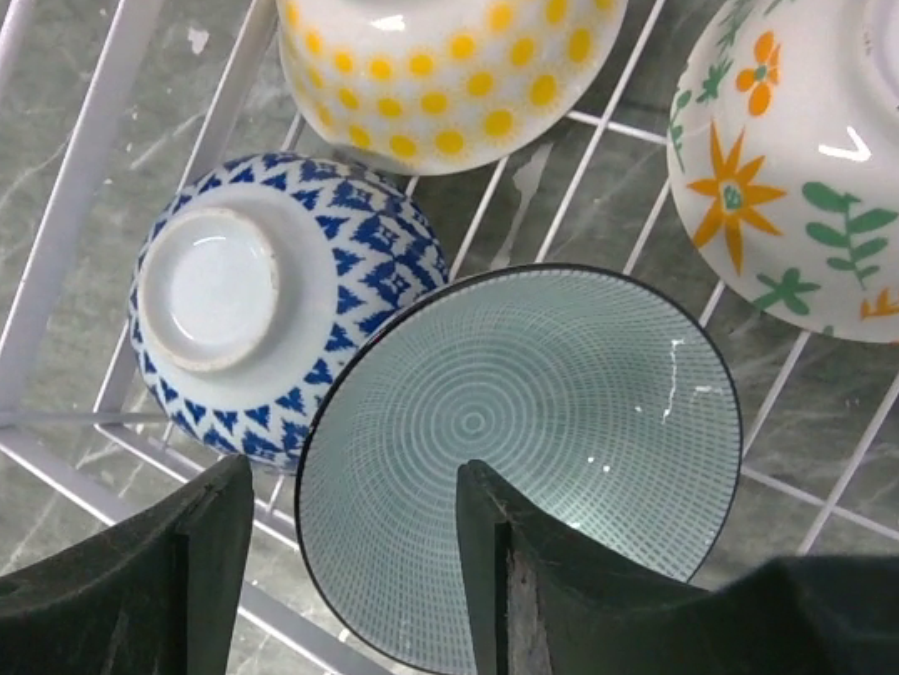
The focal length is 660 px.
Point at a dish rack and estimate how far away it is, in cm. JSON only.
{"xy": [0, 420], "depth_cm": 21.6}
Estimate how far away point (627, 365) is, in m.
0.165
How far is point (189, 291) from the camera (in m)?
0.195
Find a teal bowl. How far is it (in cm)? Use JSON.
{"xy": [560, 375], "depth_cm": 17.3}
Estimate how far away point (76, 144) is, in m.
0.200
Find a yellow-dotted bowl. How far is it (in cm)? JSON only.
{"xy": [430, 86], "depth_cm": 19.3}
